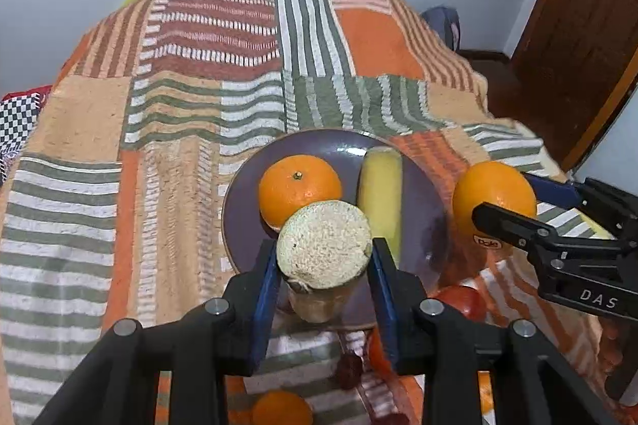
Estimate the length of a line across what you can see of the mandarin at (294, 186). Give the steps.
Actual size ≈ 6.3 cm
Edges: (259, 205), (332, 167)
Size in the image = √((332 - 259)² + (205 - 167)²) = 82 px
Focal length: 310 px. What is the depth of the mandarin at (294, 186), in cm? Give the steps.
Distance from the camera = focal length × actual size / size in the image = 310 × 6.3 / 82 = 23.8 cm
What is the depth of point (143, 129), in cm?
28.7
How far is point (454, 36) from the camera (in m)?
1.300
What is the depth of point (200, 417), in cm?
4.1
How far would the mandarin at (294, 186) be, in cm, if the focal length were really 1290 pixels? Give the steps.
Distance from the camera = focal length × actual size / size in the image = 1290 × 6.3 / 82 = 99.1 cm
